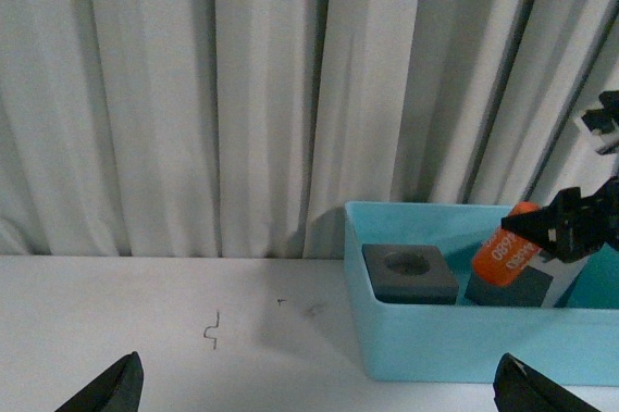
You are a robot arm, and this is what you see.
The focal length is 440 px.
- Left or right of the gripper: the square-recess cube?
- Right
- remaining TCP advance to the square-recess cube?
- 33.3 cm
